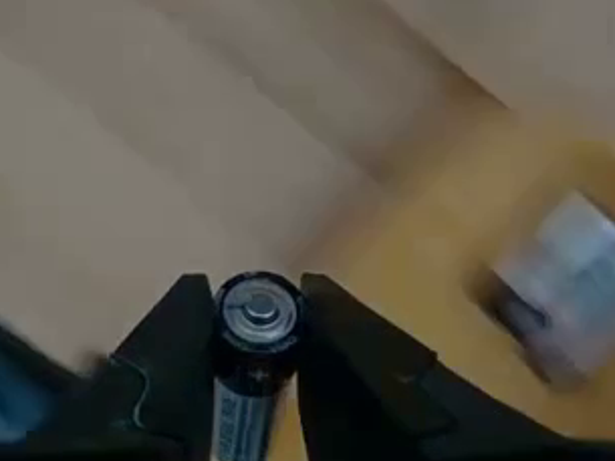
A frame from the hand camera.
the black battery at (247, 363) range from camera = 3.4 inches.
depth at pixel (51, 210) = 9.8 inches.
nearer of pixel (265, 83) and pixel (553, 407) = Pixel (265, 83).
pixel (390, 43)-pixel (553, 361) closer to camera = Pixel (390, 43).
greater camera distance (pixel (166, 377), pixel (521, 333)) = Pixel (521, 333).
